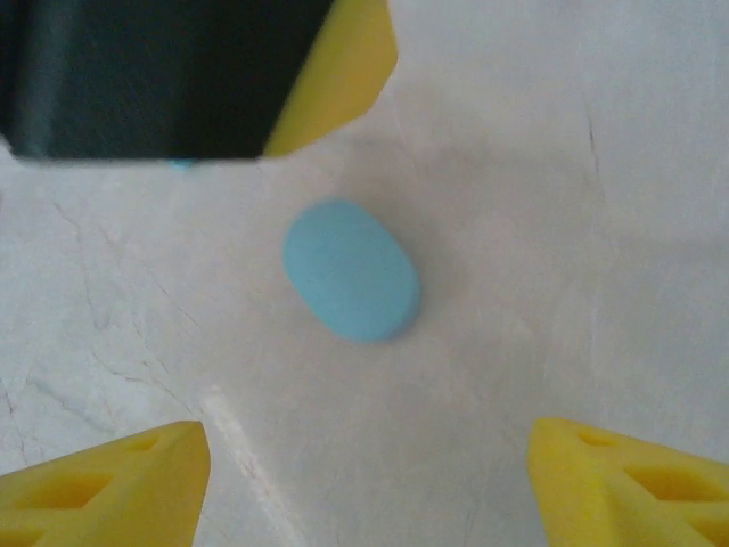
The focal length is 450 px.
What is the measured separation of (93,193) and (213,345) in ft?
0.397

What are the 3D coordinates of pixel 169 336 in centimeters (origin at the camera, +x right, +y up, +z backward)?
(-9.2, -3.0, -21.6)

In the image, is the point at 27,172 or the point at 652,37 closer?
the point at 652,37

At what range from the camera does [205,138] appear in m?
0.071

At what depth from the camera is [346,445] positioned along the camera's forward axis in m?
0.180

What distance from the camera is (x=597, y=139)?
17.3cm

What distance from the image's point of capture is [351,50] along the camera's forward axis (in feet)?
0.252

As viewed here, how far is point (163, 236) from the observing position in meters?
0.229

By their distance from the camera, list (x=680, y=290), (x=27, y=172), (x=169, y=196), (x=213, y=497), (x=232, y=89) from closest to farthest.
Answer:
1. (x=232, y=89)
2. (x=680, y=290)
3. (x=213, y=497)
4. (x=169, y=196)
5. (x=27, y=172)

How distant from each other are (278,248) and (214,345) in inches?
2.12

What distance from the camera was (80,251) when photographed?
9.65 inches

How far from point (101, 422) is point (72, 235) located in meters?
0.105

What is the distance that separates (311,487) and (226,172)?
0.152 metres

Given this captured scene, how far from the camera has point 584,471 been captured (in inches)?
2.79

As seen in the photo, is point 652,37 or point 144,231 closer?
point 652,37

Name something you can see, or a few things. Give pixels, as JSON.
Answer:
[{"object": "case", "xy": [350, 270]}]

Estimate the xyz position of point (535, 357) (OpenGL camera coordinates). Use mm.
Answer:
(65, -30, -165)

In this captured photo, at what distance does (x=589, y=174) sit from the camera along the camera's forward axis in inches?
6.76
